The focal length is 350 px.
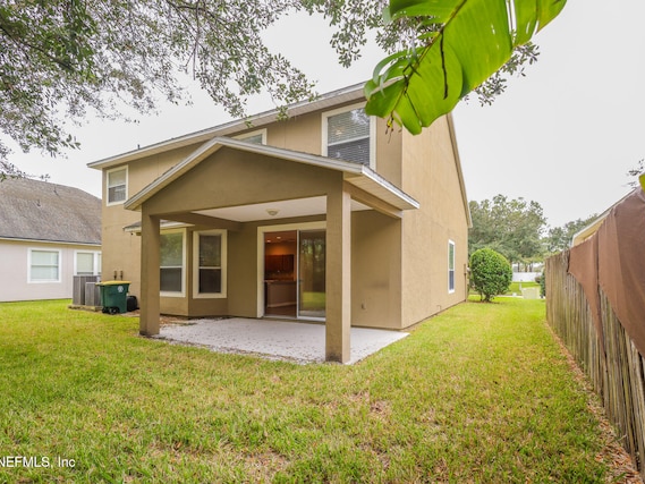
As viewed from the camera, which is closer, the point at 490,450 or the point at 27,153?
the point at 490,450

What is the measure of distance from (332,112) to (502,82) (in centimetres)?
464

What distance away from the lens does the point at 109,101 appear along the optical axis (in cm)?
752

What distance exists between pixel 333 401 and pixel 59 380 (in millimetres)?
3670

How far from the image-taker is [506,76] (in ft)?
16.1

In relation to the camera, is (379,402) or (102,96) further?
(102,96)

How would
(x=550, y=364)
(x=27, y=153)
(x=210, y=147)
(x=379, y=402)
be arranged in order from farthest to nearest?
(x=27, y=153) > (x=210, y=147) > (x=550, y=364) > (x=379, y=402)

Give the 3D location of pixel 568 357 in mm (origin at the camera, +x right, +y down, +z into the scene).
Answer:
(4044, 1905, 5838)

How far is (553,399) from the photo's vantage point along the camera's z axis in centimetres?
401

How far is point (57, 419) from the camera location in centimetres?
342

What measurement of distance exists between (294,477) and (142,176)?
484 inches

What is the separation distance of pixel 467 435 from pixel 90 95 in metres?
8.85

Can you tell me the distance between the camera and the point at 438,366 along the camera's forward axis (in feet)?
17.2

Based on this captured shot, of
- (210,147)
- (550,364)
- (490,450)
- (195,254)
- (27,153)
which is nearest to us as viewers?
(490,450)

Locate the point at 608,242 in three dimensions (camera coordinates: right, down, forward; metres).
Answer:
(2.18, 0.00, 2.72)

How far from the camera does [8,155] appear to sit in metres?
8.03

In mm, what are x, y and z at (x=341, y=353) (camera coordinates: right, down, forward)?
(292, 1715, 5370)

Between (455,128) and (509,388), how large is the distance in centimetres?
1116

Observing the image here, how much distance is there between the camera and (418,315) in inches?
368

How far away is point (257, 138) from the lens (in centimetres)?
1021

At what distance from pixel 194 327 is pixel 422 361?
564 cm

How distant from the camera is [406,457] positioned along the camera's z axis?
2823 millimetres

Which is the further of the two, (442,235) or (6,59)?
(442,235)
